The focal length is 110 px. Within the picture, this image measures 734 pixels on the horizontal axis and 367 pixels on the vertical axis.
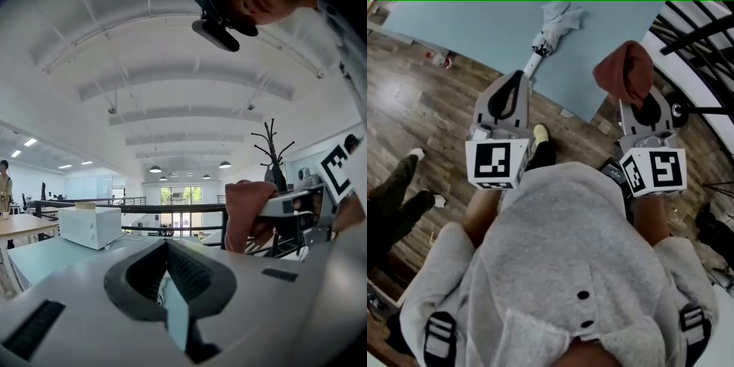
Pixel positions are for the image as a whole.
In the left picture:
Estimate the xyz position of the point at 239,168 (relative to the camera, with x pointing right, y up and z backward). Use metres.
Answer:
(3.062, 0.794, -5.678)

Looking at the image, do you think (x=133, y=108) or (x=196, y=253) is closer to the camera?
(x=196, y=253)

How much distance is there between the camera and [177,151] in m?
5.209

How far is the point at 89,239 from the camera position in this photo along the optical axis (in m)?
0.483

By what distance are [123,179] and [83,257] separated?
17.362 ft

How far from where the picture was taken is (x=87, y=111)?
1.955m

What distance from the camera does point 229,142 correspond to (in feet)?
15.050

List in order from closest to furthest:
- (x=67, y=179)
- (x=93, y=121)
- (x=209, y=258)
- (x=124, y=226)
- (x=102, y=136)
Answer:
(x=209, y=258)
(x=124, y=226)
(x=93, y=121)
(x=102, y=136)
(x=67, y=179)

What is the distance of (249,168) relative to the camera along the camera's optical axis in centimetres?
515.4

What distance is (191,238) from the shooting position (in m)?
0.862

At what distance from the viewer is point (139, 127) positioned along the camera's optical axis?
3493 mm

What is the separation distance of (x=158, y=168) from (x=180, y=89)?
2860 mm

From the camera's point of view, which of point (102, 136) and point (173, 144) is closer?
point (102, 136)

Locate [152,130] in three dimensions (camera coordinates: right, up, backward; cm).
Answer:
(-111.5, 206.3, -378.7)

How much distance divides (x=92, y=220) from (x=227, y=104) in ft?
13.397

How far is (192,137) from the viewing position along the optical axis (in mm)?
4352

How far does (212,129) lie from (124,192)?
490.9cm
